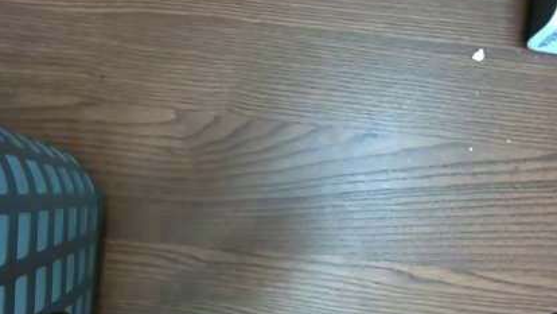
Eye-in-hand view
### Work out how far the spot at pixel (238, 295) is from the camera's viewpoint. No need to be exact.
16 inches.

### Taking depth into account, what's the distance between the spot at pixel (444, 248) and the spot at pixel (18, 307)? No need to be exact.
13 inches.

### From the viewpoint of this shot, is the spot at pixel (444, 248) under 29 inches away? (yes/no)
Yes.

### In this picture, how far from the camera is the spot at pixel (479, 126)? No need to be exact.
16 inches.

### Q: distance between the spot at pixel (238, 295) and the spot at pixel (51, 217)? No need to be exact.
7 inches.

